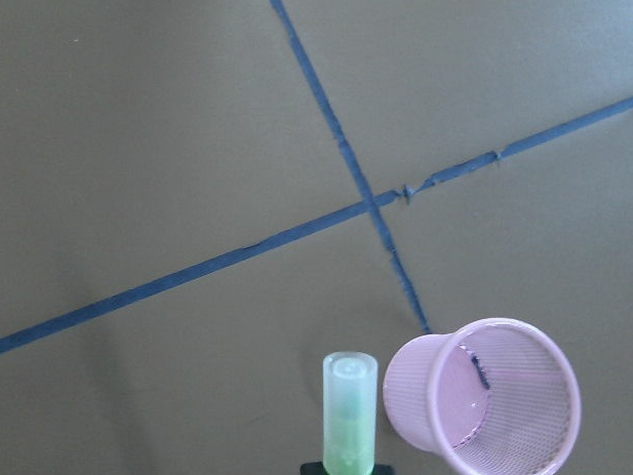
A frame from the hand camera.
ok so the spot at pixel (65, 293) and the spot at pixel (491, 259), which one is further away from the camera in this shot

spot at pixel (491, 259)

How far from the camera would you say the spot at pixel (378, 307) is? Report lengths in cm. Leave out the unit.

36.7

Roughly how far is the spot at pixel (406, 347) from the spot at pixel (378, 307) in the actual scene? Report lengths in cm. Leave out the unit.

3.6

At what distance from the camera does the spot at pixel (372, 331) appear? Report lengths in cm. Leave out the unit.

36.1

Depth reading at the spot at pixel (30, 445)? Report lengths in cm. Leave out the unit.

30.8

